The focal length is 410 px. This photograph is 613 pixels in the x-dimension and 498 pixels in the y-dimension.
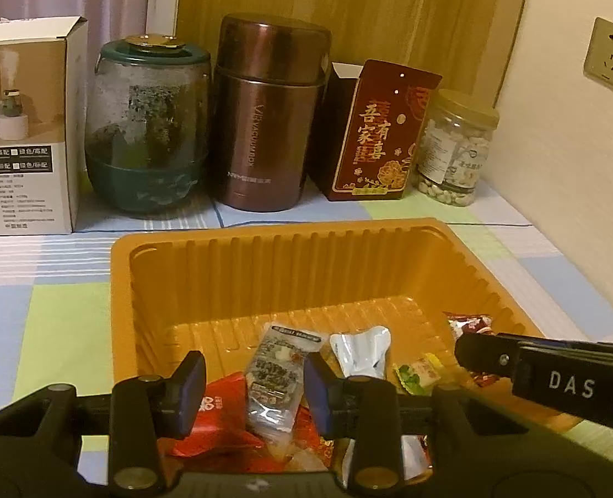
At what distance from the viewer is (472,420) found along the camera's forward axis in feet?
0.271

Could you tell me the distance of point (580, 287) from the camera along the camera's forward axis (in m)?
0.458

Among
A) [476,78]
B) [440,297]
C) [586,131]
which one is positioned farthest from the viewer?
[476,78]

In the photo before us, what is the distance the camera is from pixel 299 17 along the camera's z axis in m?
0.422

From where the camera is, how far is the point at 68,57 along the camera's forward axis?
0.250 meters

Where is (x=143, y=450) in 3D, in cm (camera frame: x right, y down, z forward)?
(-2.9, 3.7, 6.4)

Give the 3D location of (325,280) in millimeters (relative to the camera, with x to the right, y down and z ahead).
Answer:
(15, 25, 325)

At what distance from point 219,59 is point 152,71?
0.080m

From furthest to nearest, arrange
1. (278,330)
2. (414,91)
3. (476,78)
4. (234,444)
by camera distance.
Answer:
(476,78) > (414,91) > (278,330) > (234,444)

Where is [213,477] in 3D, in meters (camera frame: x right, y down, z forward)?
(-0.014, 0.037, 0.059)

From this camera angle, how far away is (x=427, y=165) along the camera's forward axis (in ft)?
1.768

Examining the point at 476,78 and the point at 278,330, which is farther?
the point at 476,78

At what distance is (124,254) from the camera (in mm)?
243

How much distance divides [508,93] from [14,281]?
71.0cm

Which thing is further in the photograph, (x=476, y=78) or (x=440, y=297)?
(x=476, y=78)

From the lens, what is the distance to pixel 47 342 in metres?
0.240

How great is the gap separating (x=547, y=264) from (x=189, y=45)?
19.56 inches

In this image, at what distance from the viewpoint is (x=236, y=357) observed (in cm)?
27.7

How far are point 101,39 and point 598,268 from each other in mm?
1294

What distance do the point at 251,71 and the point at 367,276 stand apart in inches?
8.38

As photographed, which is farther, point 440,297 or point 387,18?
point 387,18

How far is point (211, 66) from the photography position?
0.393 meters

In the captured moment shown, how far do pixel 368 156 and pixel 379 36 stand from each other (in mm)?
168
